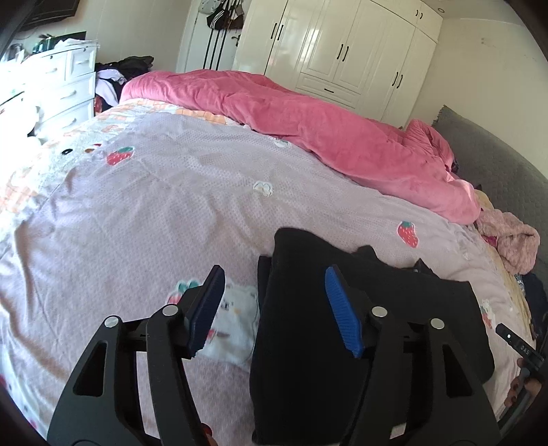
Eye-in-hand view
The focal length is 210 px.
### What depth does the camera see the point at column 185, row 65 at? Answer in a sentence.
The point at column 185, row 65 sits about 2.38 m away.

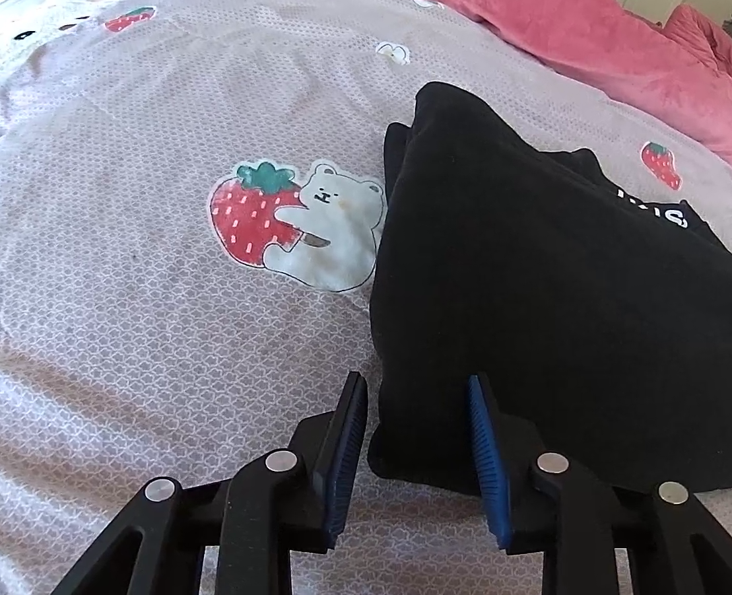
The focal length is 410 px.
### What depth does the camera see the point at column 416, row 279 at? Answer in a sentence.
The point at column 416, row 279 sits about 0.14 m away.

